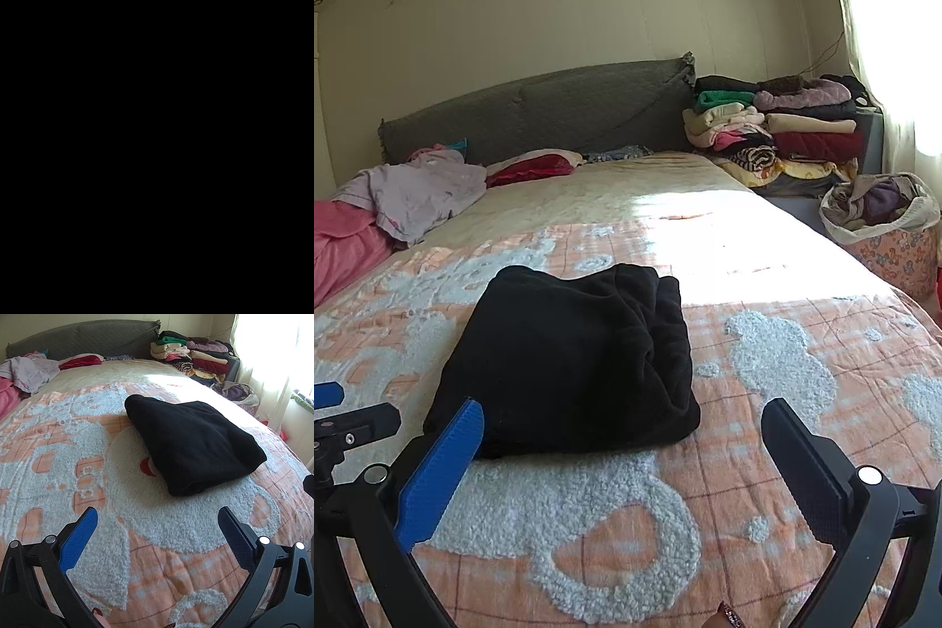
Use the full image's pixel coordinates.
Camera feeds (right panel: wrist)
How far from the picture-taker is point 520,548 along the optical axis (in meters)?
0.169

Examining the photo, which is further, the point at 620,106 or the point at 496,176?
the point at 620,106

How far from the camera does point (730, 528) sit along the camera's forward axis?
16.8 centimetres

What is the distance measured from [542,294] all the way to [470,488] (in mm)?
190

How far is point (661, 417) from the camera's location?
0.666ft

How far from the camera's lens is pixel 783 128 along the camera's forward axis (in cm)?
137.4

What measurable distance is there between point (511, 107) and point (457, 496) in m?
2.197

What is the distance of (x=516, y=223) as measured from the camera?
2.741ft

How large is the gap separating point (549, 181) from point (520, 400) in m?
1.332

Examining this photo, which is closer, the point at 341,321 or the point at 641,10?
the point at 341,321

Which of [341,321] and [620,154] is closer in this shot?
[341,321]

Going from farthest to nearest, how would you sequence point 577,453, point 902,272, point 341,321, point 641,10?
point 641,10 > point 902,272 > point 341,321 > point 577,453

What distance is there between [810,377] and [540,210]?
0.851 m

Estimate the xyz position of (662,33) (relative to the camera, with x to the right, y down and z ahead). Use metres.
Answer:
(0.239, -1.843, 1.726)

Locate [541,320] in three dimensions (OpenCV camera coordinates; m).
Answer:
(-0.072, 0.006, 0.284)

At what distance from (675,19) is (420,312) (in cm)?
239.2

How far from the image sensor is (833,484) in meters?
0.062

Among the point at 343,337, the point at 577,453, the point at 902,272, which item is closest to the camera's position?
the point at 577,453

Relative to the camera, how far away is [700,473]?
0.669 ft

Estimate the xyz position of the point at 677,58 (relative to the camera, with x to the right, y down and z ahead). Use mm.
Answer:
(317, -1611, 1743)

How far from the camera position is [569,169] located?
147.0 centimetres

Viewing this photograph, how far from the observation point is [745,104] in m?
1.457

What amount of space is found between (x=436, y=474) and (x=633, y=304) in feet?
0.751
